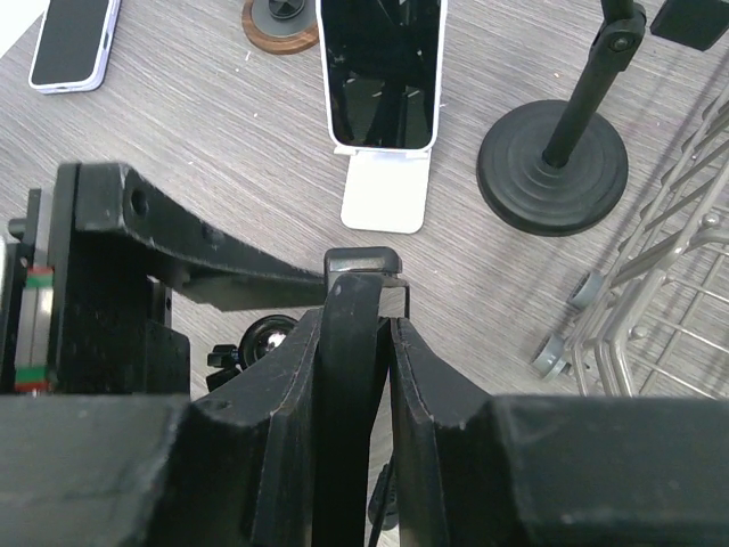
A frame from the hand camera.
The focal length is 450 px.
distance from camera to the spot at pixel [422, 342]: 115 mm
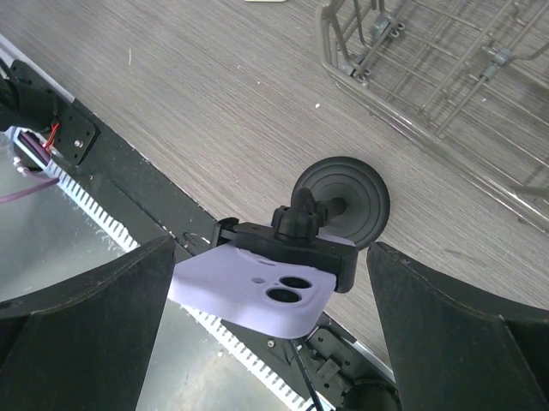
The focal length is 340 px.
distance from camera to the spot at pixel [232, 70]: 424 mm
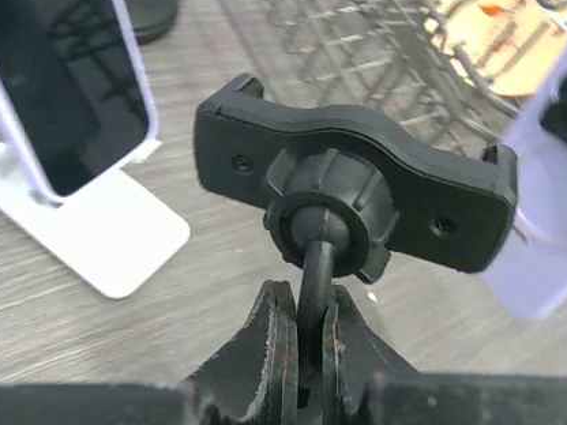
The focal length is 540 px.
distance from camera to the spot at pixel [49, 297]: 290 mm
